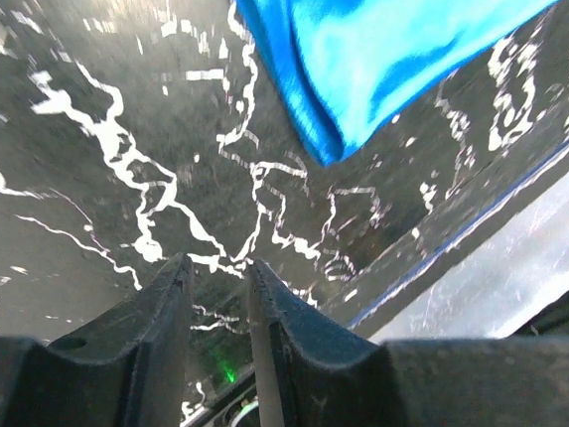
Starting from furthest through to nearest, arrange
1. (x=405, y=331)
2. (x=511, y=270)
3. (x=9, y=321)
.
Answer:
(x=511, y=270) > (x=405, y=331) > (x=9, y=321)

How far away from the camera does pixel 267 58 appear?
0.615 feet

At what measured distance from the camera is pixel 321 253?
31.8 centimetres

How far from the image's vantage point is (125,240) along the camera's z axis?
211 millimetres

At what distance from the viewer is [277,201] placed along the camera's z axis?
0.841 ft

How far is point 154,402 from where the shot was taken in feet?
0.245

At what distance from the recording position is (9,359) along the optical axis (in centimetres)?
3.0

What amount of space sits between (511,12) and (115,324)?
0.784 ft

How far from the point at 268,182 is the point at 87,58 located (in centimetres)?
11.9

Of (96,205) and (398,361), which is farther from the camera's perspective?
(96,205)

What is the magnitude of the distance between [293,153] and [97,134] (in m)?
0.107

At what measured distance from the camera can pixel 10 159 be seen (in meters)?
0.154

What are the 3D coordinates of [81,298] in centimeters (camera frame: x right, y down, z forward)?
(-10.9, 4.6, 21.8)

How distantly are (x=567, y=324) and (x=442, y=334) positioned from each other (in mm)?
574

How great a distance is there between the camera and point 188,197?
0.216m

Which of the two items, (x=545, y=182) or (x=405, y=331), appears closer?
(x=545, y=182)

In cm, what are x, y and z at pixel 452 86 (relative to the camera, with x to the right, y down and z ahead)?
(10.2, -7.8, 28.0)
